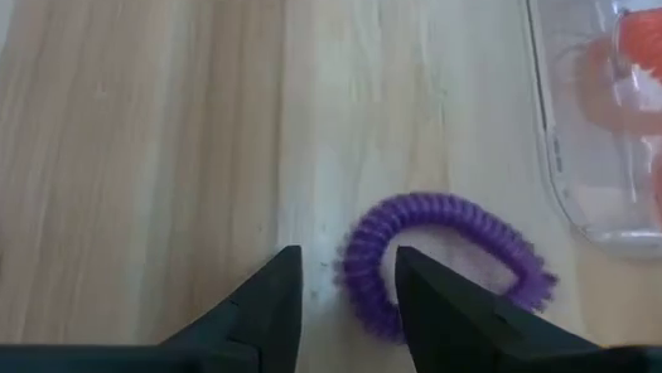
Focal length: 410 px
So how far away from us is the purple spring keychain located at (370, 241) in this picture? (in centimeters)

11.1cm

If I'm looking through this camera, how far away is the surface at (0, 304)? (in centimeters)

8.5cm

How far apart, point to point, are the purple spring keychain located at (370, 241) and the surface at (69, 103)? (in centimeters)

8.6cm

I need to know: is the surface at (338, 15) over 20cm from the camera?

No

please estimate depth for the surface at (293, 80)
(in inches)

4.8in

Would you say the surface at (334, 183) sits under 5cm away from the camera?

No

